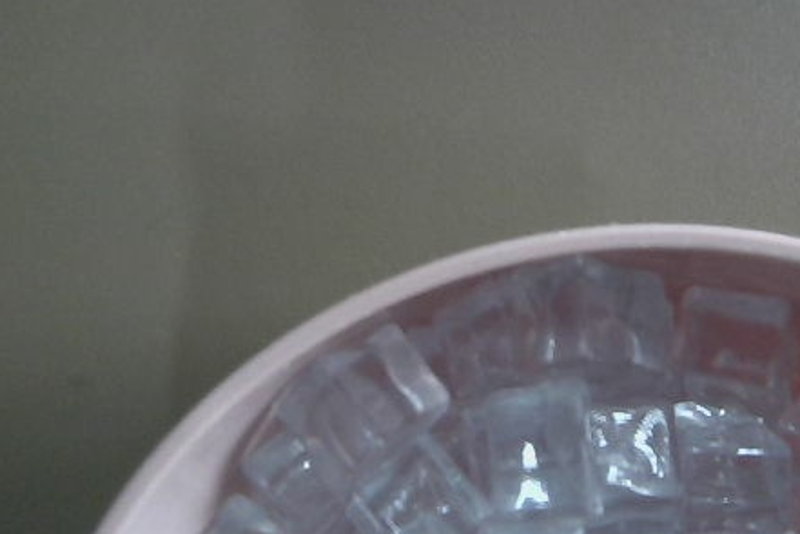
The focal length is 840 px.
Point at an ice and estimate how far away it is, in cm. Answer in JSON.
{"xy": [737, 347], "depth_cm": 17.6}
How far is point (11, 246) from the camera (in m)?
0.229
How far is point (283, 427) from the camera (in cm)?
16.8
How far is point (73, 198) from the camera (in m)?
0.228
